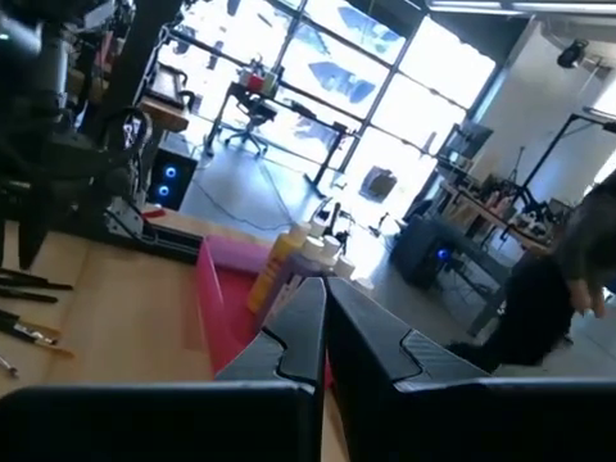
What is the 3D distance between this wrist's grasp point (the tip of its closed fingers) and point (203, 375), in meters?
0.434

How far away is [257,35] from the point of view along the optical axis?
13.250ft

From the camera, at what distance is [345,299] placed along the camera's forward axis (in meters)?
0.091

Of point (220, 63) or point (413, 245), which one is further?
point (220, 63)

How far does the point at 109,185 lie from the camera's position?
608 millimetres

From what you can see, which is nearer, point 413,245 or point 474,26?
point 413,245

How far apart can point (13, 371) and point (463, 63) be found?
5082 mm

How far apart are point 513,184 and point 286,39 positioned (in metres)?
2.544

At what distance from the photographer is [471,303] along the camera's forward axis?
341.5cm

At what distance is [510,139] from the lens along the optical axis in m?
4.391

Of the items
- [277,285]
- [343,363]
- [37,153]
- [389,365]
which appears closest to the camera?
[389,365]

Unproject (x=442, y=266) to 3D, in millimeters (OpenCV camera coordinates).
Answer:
(1134, 299, 3574)

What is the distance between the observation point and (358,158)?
15.704 feet

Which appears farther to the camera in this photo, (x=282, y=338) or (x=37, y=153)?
(x=37, y=153)

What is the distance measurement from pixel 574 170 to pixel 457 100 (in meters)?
1.490

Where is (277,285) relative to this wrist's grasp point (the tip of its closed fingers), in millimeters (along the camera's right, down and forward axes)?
(-49, 59, 477)

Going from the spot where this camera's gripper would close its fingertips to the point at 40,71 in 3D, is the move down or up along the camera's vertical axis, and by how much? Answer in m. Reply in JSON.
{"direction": "up", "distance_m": 0.147}

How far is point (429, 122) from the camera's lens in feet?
15.634

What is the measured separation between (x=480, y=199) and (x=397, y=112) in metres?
1.527

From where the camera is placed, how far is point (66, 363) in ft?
1.380

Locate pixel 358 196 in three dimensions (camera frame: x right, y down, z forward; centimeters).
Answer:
(57.0, -38.4, 474.4)

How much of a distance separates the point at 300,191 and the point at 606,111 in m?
3.148

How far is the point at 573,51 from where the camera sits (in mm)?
4226

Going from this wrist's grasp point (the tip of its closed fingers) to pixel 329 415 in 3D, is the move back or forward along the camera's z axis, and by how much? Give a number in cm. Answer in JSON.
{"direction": "forward", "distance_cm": 42.4}

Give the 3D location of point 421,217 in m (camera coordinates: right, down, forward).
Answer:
(1.008, -0.120, 3.747)

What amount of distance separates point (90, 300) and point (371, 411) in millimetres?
529

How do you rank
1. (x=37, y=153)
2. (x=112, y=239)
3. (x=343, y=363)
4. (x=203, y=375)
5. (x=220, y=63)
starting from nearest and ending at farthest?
(x=343, y=363) < (x=37, y=153) < (x=203, y=375) < (x=112, y=239) < (x=220, y=63)
